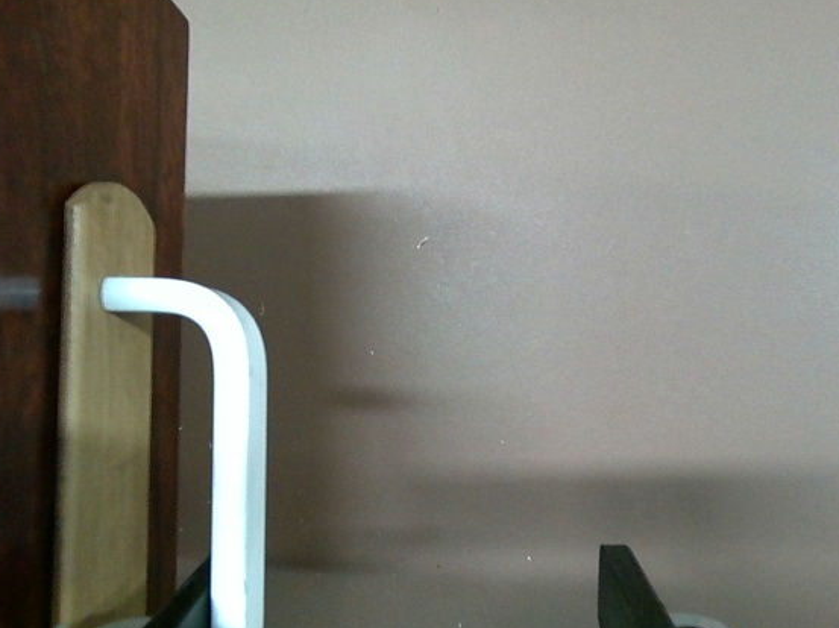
<question>Give the lateral move that would center the gripper on the light wooden backing strip @ x=105, y=422.
A. left 6.9 cm B. right 6.9 cm</question>
<answer>A</answer>
<question>Vertical offset of the light wooden backing strip @ x=105, y=422 w.r.t. gripper axis, gripper frame.
A. down 4.6 cm B. up 4.6 cm</question>
<answer>B</answer>
